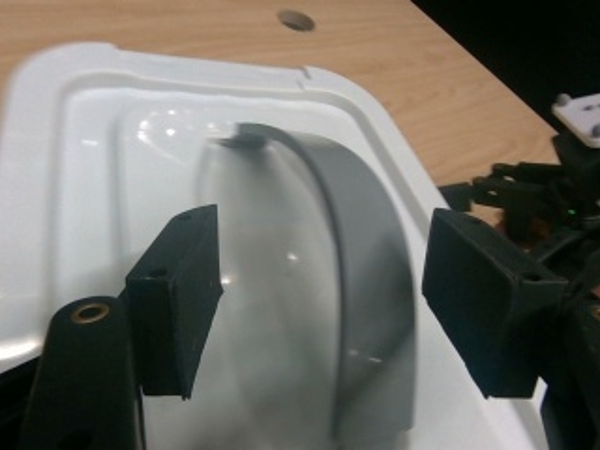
Not the pixel distance, the real one: how far is the point at [158, 381] from the point at [569, 57]?
=> 47.9 inches
Depth to the point at [158, 381], please.
=> 3.0 inches
What depth does the camera see the point at [400, 60] at?
=> 20.8 inches
How much further away from here is the point at [569, 57] than the point at [435, 98]?
=> 19.4 inches
Depth of the point at [509, 162] from the viewer?
=> 18.2 inches
